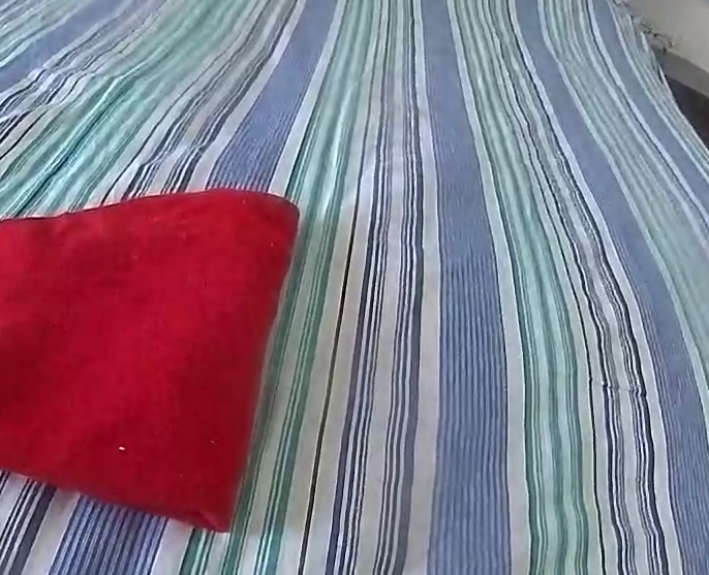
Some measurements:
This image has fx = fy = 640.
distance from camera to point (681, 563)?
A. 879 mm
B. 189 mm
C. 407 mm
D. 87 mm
C
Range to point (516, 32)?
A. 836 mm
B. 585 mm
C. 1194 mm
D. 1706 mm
C
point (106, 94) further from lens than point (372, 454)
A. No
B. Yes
B
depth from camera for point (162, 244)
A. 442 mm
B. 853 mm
A
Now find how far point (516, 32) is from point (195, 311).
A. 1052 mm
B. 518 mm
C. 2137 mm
A
